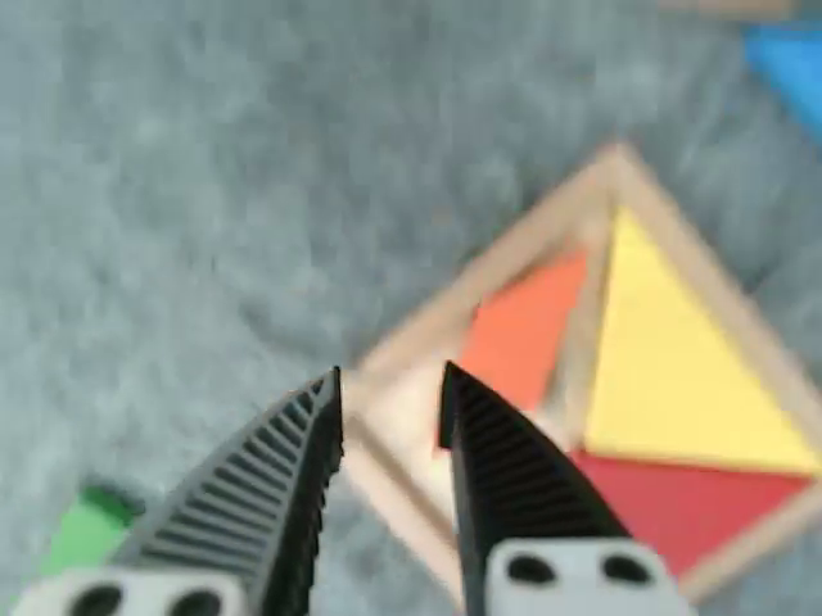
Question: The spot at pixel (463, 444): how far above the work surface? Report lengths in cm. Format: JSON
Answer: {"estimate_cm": 7.7}

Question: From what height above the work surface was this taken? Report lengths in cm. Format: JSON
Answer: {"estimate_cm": 17.5}

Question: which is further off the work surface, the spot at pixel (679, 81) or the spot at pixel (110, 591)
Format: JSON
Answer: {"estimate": "spot at pixel (110, 591)"}

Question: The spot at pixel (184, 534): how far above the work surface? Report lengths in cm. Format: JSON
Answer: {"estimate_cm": 10.4}

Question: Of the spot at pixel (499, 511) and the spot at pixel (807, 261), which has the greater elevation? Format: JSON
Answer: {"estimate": "spot at pixel (499, 511)"}

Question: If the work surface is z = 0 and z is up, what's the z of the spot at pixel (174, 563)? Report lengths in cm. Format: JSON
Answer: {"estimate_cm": 11.0}

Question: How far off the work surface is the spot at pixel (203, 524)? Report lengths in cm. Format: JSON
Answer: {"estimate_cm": 10.2}

